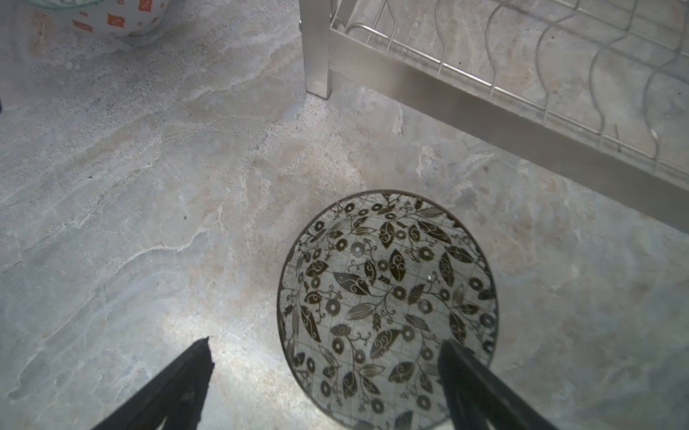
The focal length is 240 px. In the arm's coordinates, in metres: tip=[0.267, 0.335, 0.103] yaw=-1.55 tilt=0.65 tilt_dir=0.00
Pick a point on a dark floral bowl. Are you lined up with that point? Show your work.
Dark floral bowl: pixel (388, 305)
Spot straight below the gripper: (321, 314)
Offset right in the image ≈ 0.049 m
Offset up in the image ≈ 0.004 m
Image right, in the arm's axes = (cos(yaw), sin(yaw)) = (cos(-1.55), sin(-1.55)) = (0.021, -1.000)
Image up, in the arm's axes = (-sin(yaw), cos(yaw)) = (1.000, 0.021)
Move = offset right × image right + offset up × image up = 0.049 × (0.021, -1.000) + 0.004 × (1.000, 0.021) = (0.005, -0.049) m
Target = tip + move = (0.267, 0.335) + (0.005, -0.049) = (0.272, 0.286) m
Distance to move = √(0.005² + (-0.049)²) = 0.049 m
Lined up (within 0.02 m)? 0.049 ≥ 0.02, so no
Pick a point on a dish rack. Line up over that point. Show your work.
Dish rack: pixel (317, 48)
Spot straight below the gripper: (321, 314)
Offset right in the image ≈ -0.003 m
Offset up in the image ≈ 0.161 m
Image right, in the arm's axes = (cos(yaw), sin(yaw)) = (cos(-1.55), sin(-1.55)) = (0.021, -1.000)
Image up, in the arm's axes = (-sin(yaw), cos(yaw)) = (1.000, 0.021)
Move = offset right × image right + offset up × image up = -0.003 × (0.021, -1.000) + 0.161 × (1.000, 0.021) = (0.161, 0.006) m
Target = tip + move = (0.267, 0.335) + (0.161, 0.006) = (0.428, 0.341) m
Distance to move = √(0.161² + 0.006²) = 0.161 m
Lined up to begin with (within 0.02 m)? 0.161 ≥ 0.02, so no
